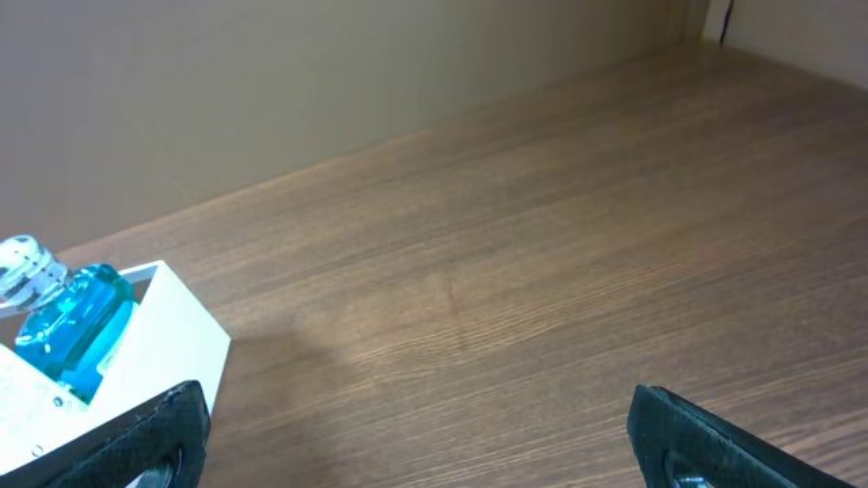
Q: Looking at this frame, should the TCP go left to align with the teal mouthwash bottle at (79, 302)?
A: yes
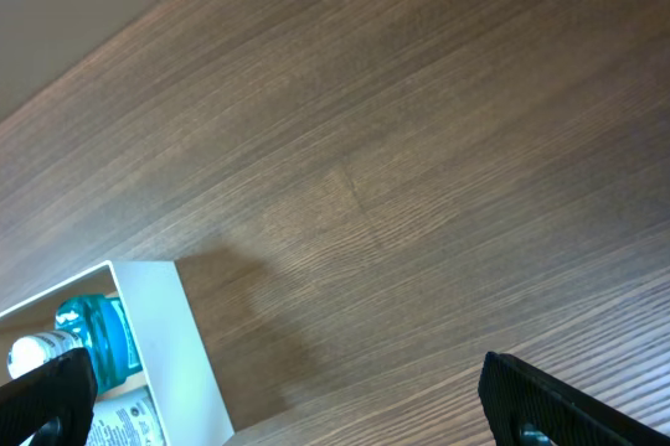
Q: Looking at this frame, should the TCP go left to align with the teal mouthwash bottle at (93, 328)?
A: yes
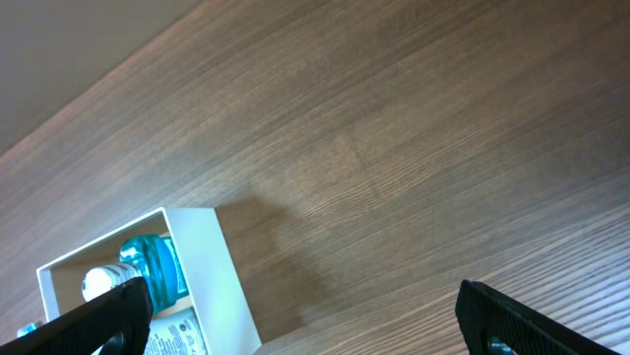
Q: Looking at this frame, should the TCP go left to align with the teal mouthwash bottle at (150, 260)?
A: yes
